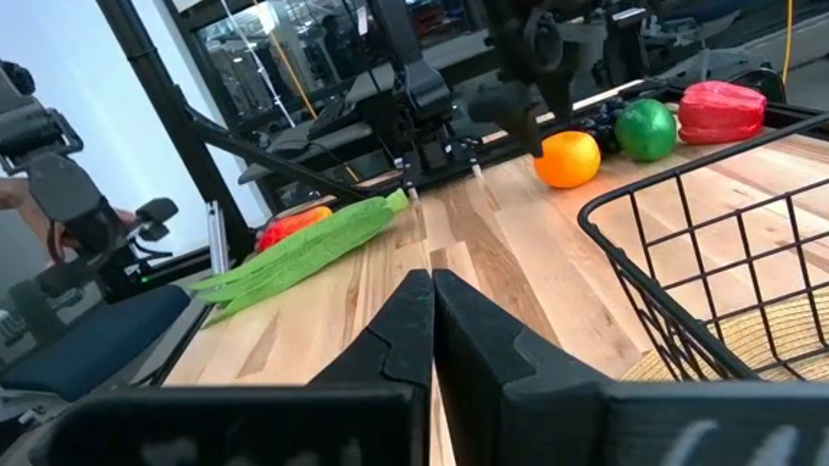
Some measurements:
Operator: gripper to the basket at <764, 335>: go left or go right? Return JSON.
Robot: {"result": "right"}
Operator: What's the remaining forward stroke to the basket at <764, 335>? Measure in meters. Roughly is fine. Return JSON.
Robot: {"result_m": 0.14}
